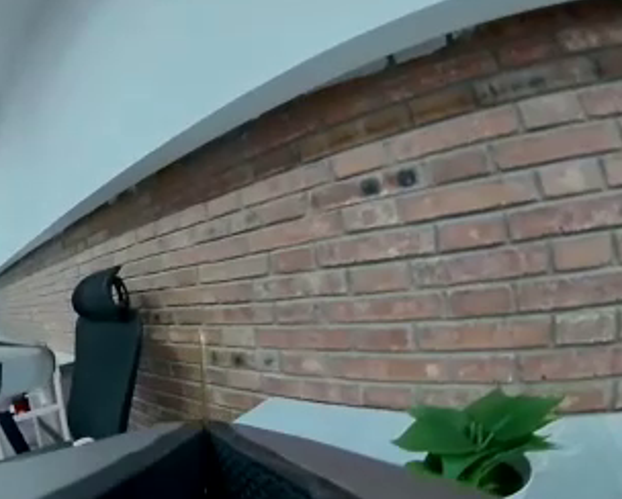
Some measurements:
Seen from the camera, the spot at pixel (91, 101) lies further off than the spot at pixel (408, 279) by about 27.3 centimetres.
Seen from the camera, the spot at pixel (72, 113) lies further off than the spot at pixel (330, 1) by about 44.9 centimetres.
Seen from the camera, the spot at pixel (62, 19) lies further off than the handle @ (205, 367) by about 24.4 centimetres.
